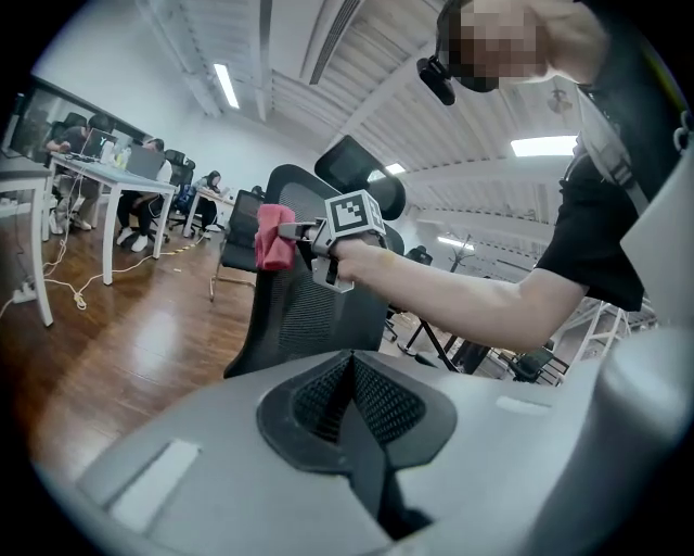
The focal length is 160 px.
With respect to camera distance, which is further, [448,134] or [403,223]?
[403,223]

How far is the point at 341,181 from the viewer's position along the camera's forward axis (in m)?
0.45

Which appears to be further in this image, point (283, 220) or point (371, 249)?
point (283, 220)

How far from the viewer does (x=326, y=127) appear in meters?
2.72

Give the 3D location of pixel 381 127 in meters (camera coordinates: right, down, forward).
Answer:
(0.508, -2.452, 2.174)

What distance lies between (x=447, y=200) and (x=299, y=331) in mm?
4271

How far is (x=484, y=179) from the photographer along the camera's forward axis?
1773mm

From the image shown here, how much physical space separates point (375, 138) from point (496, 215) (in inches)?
113.92

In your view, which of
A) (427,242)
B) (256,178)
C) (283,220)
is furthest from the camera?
(427,242)

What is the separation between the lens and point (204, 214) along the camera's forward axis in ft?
6.58

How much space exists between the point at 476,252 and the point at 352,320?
5248 millimetres

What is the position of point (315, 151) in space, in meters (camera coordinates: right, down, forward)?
(-0.832, -2.869, 3.261)

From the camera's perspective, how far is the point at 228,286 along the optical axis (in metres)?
1.38

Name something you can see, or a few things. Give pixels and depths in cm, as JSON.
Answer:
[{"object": "cloth", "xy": [273, 236], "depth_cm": 29.5}]

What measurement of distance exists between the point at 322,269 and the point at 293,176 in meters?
0.24

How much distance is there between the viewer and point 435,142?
1950 mm

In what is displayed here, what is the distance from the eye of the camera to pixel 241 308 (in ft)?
3.96

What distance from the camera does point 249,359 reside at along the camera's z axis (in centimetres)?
29.6
